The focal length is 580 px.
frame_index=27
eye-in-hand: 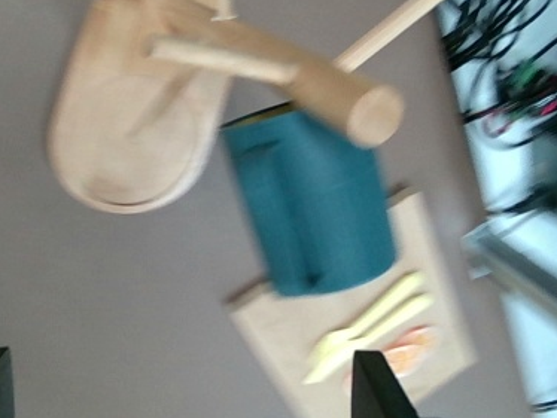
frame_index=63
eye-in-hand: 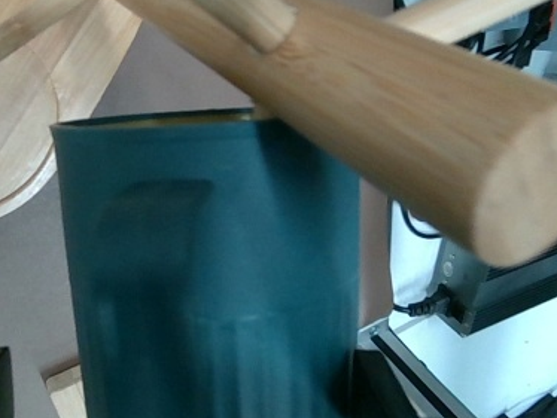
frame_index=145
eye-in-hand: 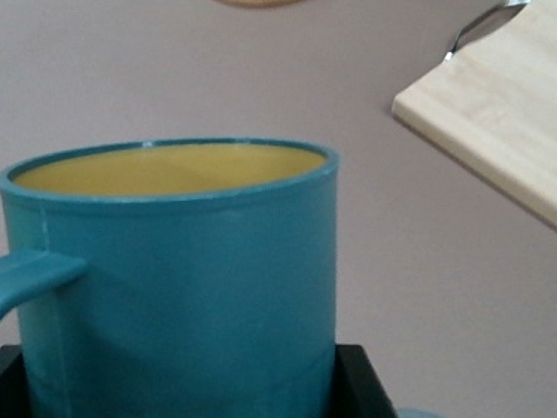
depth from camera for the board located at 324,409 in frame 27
75.4 cm.
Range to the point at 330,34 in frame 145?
46.8 cm.
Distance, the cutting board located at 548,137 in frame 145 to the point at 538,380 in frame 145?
15.3 cm.
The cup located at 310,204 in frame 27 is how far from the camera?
28.1 cm.
